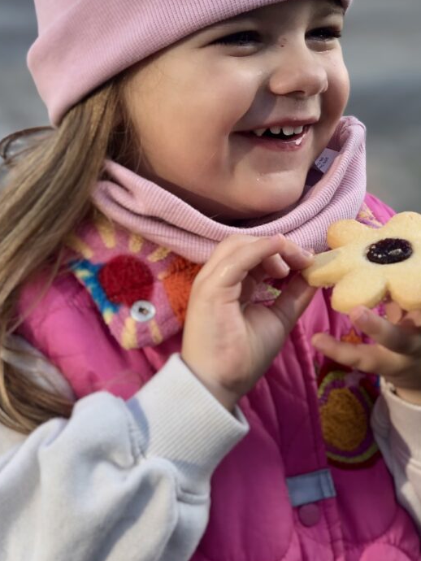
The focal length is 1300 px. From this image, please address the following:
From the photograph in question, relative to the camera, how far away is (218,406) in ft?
4.55

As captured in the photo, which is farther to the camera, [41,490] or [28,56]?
[28,56]

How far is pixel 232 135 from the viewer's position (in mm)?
1480

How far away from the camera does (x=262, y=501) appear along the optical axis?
148cm

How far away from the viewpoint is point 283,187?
1494 mm

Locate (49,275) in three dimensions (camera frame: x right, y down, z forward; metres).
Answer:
(-0.19, -0.01, 1.52)

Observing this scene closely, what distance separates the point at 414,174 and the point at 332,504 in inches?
196

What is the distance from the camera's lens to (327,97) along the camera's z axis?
1.53 meters

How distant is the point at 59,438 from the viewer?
137 centimetres

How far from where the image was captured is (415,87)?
8370 mm

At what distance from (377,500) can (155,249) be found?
1.30ft

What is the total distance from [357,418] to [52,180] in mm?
466

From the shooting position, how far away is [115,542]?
138cm

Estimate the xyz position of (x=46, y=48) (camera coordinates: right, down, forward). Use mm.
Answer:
(-202, -286, 1586)

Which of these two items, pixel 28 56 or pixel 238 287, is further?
pixel 28 56

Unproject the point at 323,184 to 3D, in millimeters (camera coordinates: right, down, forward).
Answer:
(134, -114, 1545)

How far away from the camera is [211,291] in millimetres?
1403

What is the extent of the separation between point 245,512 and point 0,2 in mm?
11004

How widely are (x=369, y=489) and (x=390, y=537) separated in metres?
0.06

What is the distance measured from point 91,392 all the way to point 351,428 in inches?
12.7
